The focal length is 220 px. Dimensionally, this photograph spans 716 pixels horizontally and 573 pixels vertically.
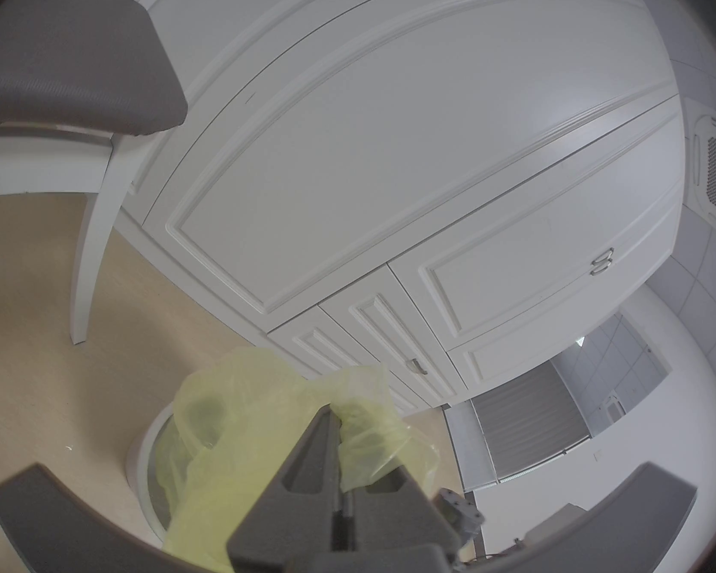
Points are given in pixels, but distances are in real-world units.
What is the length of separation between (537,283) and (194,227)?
844mm

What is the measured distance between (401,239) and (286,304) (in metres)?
0.294

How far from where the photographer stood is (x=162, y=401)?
302 millimetres

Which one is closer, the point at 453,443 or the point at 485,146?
the point at 485,146

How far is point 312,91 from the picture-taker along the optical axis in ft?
0.867

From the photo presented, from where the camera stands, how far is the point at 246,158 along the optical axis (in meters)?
0.312

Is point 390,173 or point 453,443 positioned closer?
point 390,173

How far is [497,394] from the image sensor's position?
5.654 m

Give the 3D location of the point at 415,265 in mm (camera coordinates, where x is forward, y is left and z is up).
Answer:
(464, -120, 44)

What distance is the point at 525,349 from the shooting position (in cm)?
71.7

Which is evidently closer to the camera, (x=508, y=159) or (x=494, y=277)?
(x=508, y=159)

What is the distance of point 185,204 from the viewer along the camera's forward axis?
33.9cm

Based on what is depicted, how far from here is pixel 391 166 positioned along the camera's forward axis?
0.344m

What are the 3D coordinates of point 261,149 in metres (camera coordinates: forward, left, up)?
(0.307, 0.151, 0.223)

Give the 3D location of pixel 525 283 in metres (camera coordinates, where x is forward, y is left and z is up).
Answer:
(0.519, -0.450, 0.012)

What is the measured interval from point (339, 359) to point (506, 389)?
7241mm

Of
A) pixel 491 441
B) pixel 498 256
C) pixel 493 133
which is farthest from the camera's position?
pixel 491 441

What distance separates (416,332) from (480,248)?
10.74 inches

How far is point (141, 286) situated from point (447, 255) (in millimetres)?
684

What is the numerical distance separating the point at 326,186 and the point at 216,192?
0.653 ft

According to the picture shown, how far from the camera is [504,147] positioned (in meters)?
0.325

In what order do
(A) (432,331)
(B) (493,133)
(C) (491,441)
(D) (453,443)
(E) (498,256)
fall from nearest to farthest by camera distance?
(B) (493,133)
(E) (498,256)
(A) (432,331)
(D) (453,443)
(C) (491,441)

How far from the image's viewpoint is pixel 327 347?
1.974 feet
